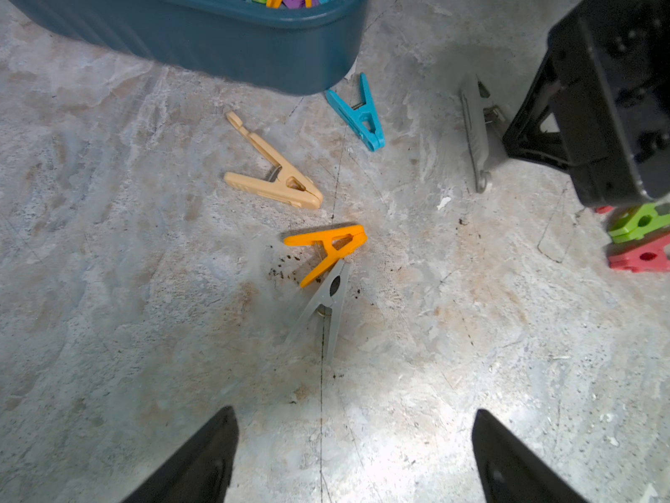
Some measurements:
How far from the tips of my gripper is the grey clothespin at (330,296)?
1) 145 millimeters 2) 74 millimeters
2)
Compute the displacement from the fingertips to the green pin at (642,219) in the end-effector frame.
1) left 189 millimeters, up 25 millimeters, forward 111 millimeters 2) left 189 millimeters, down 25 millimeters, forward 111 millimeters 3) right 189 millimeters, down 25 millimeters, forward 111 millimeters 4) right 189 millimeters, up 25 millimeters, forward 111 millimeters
4)
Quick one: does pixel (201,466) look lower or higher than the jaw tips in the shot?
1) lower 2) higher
1)
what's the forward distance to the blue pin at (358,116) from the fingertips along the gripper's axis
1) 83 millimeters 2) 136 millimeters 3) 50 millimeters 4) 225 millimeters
2)
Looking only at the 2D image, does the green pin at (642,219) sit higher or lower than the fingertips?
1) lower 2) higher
2)
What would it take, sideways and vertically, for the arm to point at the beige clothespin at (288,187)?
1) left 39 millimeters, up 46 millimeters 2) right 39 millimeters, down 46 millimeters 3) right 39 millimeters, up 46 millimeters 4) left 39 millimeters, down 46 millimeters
1)
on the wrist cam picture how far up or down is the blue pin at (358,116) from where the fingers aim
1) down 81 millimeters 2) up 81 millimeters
2)
